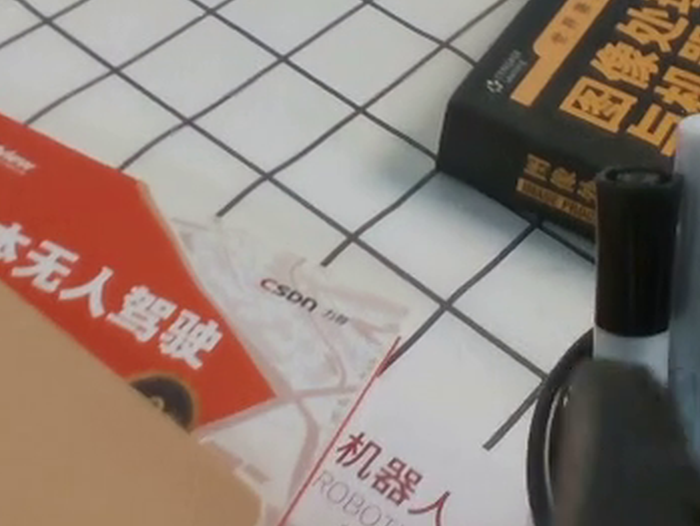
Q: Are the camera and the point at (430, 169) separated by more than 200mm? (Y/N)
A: Y
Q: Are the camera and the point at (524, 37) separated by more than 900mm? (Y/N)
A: N
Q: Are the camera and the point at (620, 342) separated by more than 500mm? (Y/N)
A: N
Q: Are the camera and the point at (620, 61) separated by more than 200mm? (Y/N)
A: Y
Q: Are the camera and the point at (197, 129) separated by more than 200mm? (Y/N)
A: Y
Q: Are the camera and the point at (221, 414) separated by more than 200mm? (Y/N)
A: Y
